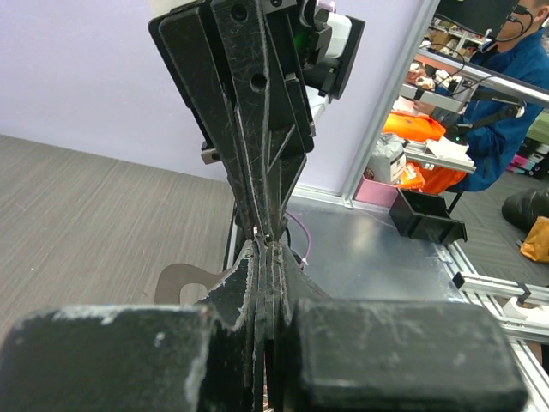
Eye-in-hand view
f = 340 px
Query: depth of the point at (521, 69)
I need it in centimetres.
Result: The z-distance from the camera to the point at (521, 69) is 127.9 cm.
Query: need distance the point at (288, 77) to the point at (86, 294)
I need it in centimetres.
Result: Taking depth into account, the point at (288, 77) and the point at (86, 294) are 47.2 cm apart.
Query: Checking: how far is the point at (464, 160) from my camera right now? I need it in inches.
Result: The point at (464, 160) lies at roughly 52.2 in from the camera.
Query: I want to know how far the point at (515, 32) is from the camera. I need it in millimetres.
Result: From the viewpoint of this photo, the point at (515, 32) is 763 mm away.
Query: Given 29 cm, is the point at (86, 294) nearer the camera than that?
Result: No.
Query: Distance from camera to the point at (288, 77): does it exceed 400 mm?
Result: No.
